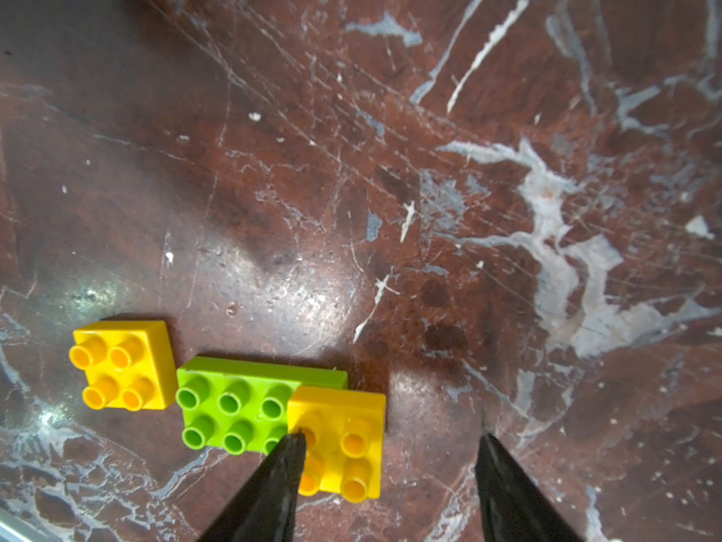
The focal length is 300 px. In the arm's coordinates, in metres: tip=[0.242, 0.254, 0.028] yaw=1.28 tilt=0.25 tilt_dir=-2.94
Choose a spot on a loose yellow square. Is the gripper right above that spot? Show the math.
Loose yellow square: at (122, 366)
Going straight down, the gripper lands at: (396, 398)
Error right in the picture ~ -0.099 m
Error up in the picture ~ 0.013 m
Picture right, in the arm's axes = (cos(yaw), sin(yaw)) = (cos(1.28), sin(1.28)) = (0.287, 0.958)
Picture up, in the arm's axes = (-sin(yaw), cos(yaw)) = (-0.958, 0.287)
Move = error right * picture right + error up * picture up = -0.099 * (0.287, 0.958) + 0.013 * (-0.958, 0.287) = (-0.041, -0.091) m
Goal = tip + move = (0.242, 0.254) + (-0.041, -0.091) = (0.201, 0.163) m
Length of the move = sqrt((-0.041)**2 + (-0.091)**2) = 0.100 m
Lined up (within 0.02 m)? 0.100 >= 0.02, so no
